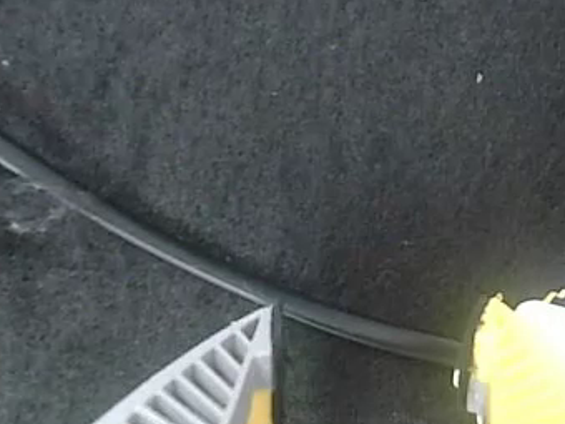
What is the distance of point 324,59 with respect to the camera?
13.5 cm

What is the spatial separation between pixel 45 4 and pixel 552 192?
0.096 metres

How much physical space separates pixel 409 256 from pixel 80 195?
2.36 inches

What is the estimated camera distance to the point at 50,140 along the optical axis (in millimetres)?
138

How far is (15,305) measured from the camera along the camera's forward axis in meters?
0.140

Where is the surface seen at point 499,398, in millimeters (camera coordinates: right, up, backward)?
(30, -26, -101)

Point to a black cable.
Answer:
(92, 212)

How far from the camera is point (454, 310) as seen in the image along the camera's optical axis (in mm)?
138

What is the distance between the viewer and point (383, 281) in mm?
138

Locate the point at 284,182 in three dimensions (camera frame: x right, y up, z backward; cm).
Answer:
(0.0, 0.5, -13.7)

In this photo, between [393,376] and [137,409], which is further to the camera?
[393,376]

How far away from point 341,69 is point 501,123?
0.031 meters

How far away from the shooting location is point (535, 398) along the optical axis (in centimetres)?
10.0

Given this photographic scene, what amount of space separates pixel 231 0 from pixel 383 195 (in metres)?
0.043

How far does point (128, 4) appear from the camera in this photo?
0.136 meters

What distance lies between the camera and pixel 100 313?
0.140 m
